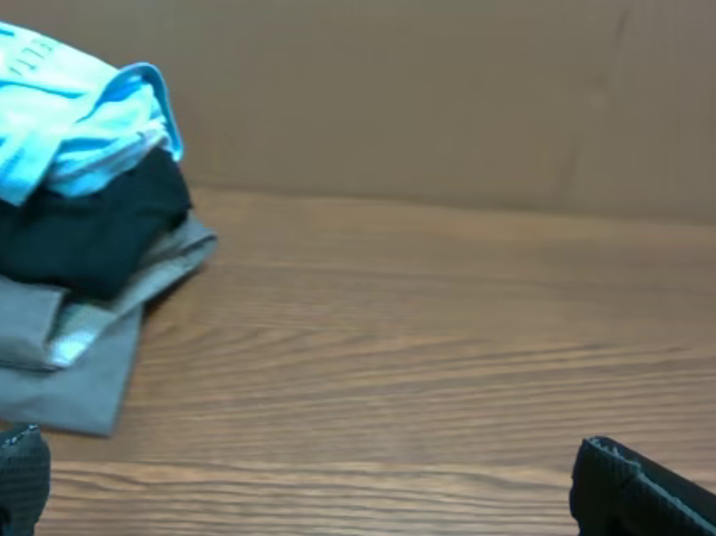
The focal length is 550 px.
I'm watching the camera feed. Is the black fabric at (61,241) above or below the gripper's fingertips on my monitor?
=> above
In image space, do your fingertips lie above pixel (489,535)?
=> yes
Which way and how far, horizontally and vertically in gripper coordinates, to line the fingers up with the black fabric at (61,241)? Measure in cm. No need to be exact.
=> 14 cm left, 5 cm down
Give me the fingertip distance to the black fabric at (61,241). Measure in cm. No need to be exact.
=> roughly 26 cm
